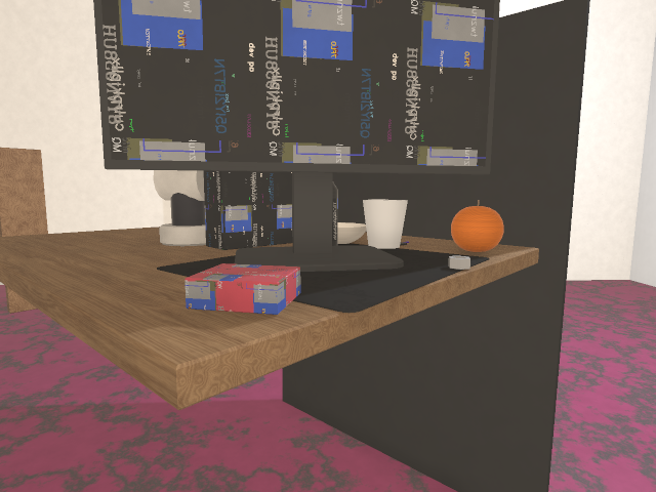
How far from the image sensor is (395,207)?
0.704 metres

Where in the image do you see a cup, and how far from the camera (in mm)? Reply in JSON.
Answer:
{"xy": [384, 222], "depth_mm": 710}

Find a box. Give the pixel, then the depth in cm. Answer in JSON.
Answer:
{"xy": [243, 288], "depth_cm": 34.1}

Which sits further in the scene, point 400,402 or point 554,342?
point 400,402

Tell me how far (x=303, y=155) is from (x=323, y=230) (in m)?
0.108

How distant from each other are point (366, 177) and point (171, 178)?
1.972 feet

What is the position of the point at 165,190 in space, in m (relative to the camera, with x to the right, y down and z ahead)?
(-0.296, -0.102, 0.757)

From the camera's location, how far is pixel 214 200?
0.710 m

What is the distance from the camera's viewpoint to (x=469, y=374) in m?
1.038

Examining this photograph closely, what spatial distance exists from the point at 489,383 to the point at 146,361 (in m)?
0.931

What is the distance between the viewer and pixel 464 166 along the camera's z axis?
2.022ft

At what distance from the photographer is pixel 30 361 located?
6.225 feet

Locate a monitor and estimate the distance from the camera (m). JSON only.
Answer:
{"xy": [299, 98], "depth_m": 0.557}

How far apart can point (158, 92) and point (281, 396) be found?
131.6cm

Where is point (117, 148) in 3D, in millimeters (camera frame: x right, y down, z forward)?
(-264, -123, 521)

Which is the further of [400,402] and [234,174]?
[400,402]

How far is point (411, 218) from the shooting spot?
1.108m

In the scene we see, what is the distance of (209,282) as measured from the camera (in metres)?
0.346

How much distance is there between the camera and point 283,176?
2.528 ft

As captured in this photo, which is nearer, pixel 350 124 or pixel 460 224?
pixel 350 124
